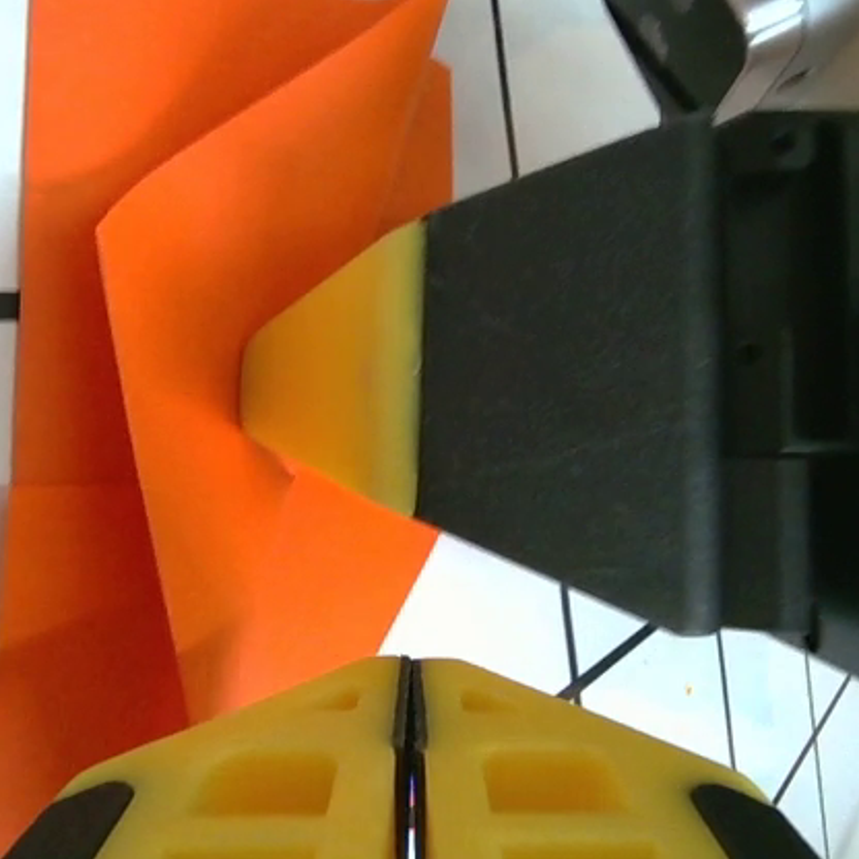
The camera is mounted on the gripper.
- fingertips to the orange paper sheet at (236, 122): 8.8 centimeters
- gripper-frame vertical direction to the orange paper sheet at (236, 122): up
